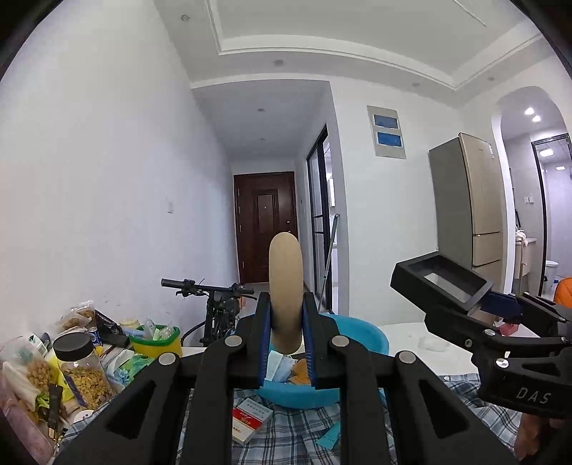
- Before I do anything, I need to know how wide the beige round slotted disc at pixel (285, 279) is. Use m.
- The real-world width of the beige round slotted disc at pixel (285, 279) is close to 0.018 m.
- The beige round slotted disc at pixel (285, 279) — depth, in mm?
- The beige round slotted disc at pixel (285, 279) is at a depth of 110 mm.
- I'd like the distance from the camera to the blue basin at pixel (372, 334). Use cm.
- Relative to the camera, the blue basin at pixel (372, 334) sits at a depth of 44.0 cm.
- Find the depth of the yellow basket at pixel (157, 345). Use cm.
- From the lens, the yellow basket at pixel (157, 345) is about 42.4 cm away.
